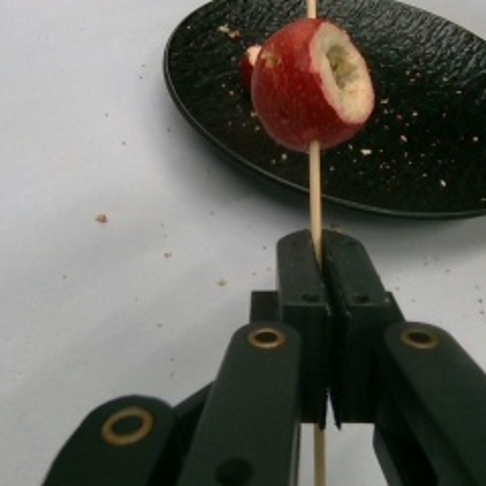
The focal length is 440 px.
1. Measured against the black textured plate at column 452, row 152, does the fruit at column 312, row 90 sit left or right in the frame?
left
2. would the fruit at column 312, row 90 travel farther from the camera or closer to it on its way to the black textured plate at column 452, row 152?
farther
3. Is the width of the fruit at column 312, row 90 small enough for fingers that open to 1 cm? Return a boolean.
false
